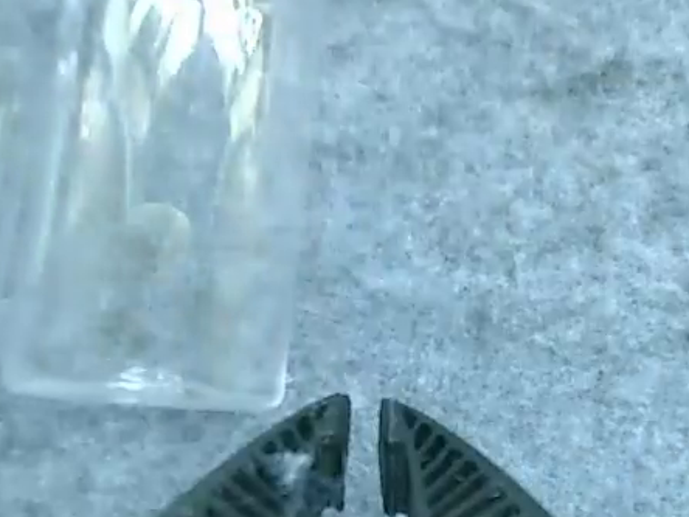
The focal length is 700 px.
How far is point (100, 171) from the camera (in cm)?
13.4
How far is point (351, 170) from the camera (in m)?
0.14
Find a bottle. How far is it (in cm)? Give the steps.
Pixel: (152, 300)
Edge pixels: (57, 143), (302, 170)
Apparent size = √((302 − 57)² + (170 − 143)²) = 246 px
True size ≈ 4.7 cm
Depth = focal length × true size / apparent size = 700 × 4.7 / 246 = 13.4 cm
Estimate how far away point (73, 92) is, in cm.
13.6
